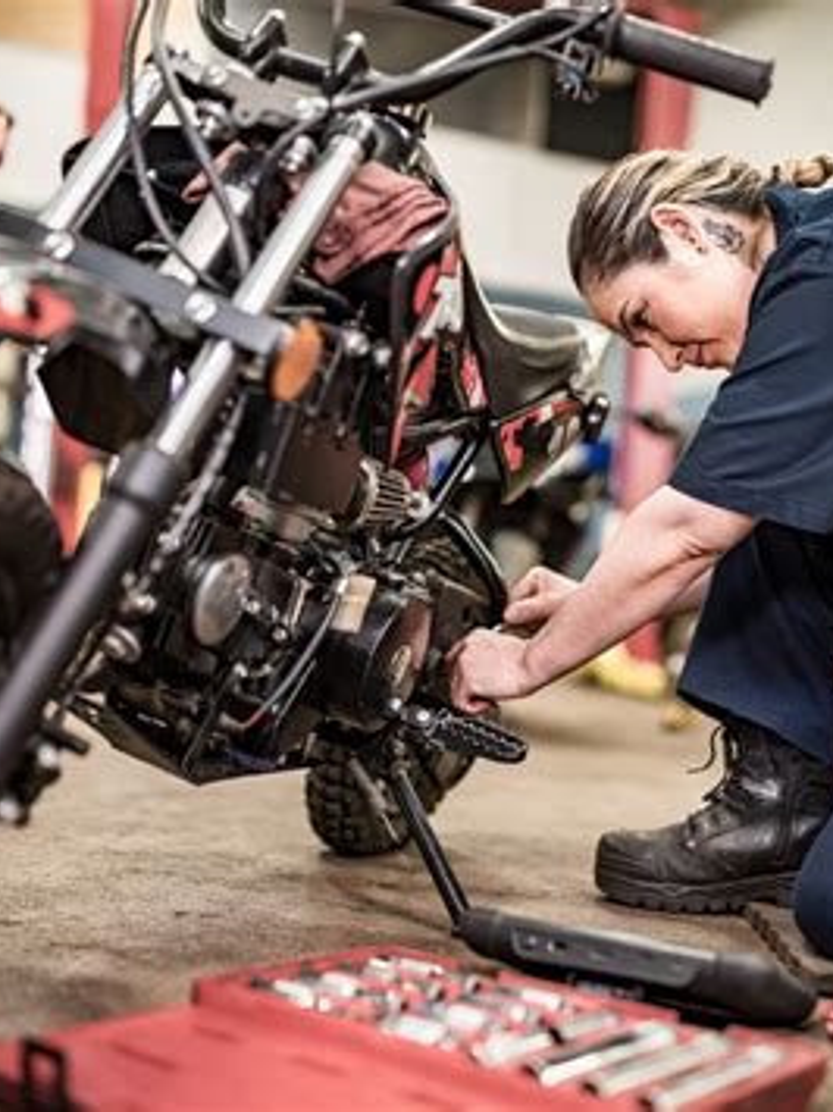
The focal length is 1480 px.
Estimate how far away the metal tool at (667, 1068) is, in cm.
100.3
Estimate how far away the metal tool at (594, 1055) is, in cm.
102.7
